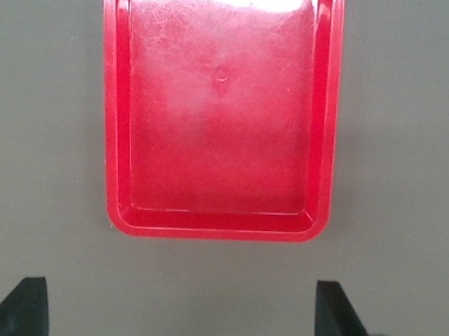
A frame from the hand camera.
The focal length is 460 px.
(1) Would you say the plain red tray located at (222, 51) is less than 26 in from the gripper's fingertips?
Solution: yes
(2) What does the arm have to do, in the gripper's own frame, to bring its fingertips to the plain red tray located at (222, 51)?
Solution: right 0.8 in, up 4.0 in, forward 15.1 in
